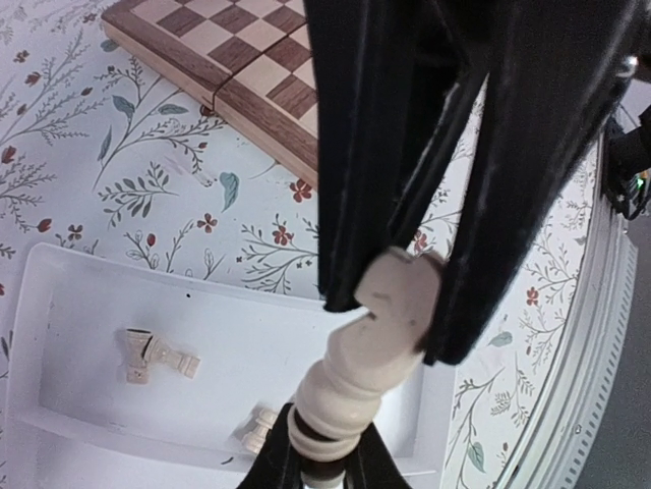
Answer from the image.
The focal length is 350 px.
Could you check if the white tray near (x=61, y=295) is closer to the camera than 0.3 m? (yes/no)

Yes

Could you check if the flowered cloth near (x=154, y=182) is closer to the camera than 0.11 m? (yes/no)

No

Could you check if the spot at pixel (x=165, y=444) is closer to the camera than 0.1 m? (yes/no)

No

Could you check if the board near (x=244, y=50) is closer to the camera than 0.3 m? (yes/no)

Yes

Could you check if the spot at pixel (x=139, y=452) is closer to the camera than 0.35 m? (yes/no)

Yes

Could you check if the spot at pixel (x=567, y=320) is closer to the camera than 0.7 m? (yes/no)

Yes

